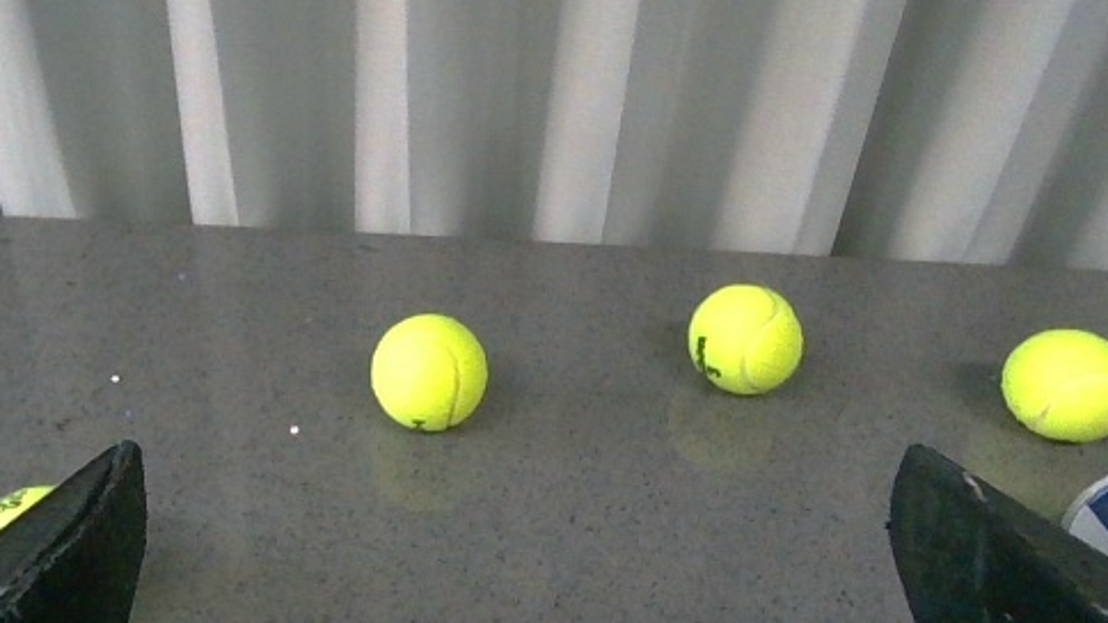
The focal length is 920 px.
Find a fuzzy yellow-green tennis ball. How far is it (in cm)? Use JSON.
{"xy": [1072, 385], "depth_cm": 53.1}
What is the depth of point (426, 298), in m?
0.67
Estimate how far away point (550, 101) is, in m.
0.70
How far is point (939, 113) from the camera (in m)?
0.70
